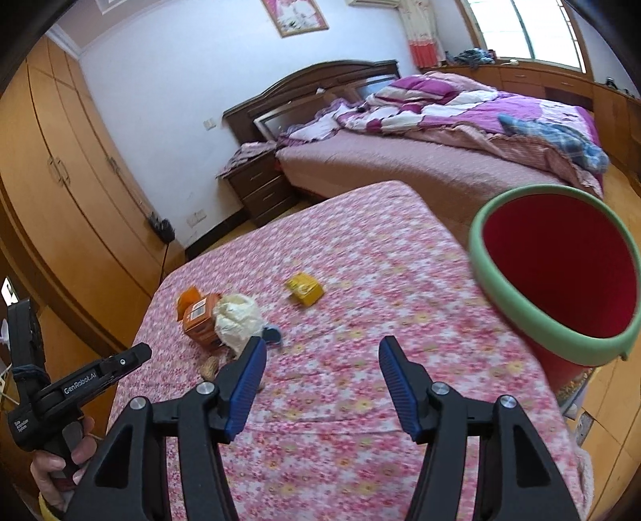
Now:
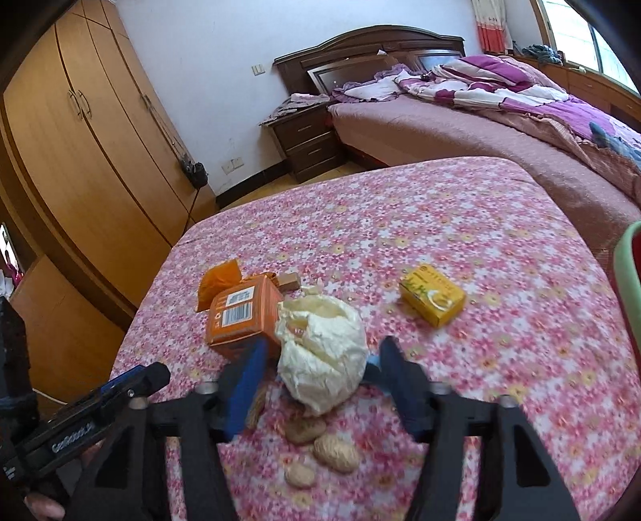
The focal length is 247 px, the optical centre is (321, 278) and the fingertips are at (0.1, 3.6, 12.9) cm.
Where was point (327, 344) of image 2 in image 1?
[236, 314]
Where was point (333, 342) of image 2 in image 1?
[239, 313]
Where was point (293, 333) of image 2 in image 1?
[221, 311]
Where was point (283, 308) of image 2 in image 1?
[218, 304]
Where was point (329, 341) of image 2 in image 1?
[237, 312]
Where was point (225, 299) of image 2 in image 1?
[191, 308]
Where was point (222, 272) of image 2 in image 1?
[189, 294]
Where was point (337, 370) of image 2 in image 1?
[242, 326]
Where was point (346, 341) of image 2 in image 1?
[246, 313]
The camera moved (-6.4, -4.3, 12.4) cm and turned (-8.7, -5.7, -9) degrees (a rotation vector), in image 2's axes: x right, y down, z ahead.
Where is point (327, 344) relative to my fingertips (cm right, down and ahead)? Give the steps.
Same point in image 1: (236, 314)
Lens distortion: small
With the camera's turn undone = (236, 314) rotated by (8.7, 5.7, 9) degrees = (262, 265)
Disparity in y = 265 − 344 = -79 px
Pixels from centre = 265 − 278 = -13 px
Depth = (focal length × move down − pixels from centre × move ahead) / disparity = (247 × (-4.3) − (-13) × 12.4) / (-79) = (-1062.1 − (-161.2)) / (-79) = -900.9 / (-79) = 11.4 cm
Right of the camera = (x − centre x) × depth / focal length = (327 − 321) × 11.4 / 247 = 0.3 cm
Down from the camera = (y − centre y) × depth / focal length = (344 − 278) × 11.4 / 247 = 3.0 cm
Offset = (right, down, depth) − fingertips = (0.3, 3.0, 11.4) − (0.1, 3.6, 12.9) = (0.2, -0.6, -1.5) cm
Between the fingers? yes
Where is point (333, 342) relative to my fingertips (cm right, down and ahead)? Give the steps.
Same point in image 1: (239, 313)
Lens distortion: small
With the camera's turn undone = (239, 313) rotated by (8.7, 5.7, 9) degrees = (264, 264)
Disparity in y = 264 − 342 = -78 px
Pixels from centre = 264 − 278 = -14 px
Depth = (focal length × move down − pixels from centre × move ahead) / disparity = (247 × (-4.3) − (-14) × 12.4) / (-78) = (-1062.1 − (-173.6)) / (-78) = -888.5 / (-78) = 11.4 cm
Right of the camera = (x − centre x) × depth / focal length = (333 − 321) × 11.4 / 247 = 0.6 cm
Down from the camera = (y − centre y) × depth / focal length = (342 − 278) × 11.4 / 247 = 3.0 cm
Offset = (right, down, depth) − fingertips = (0.6, 3.0, 11.4) − (0.1, 3.6, 12.9) = (0.5, -0.6, -1.5) cm
Between the fingers? maybe
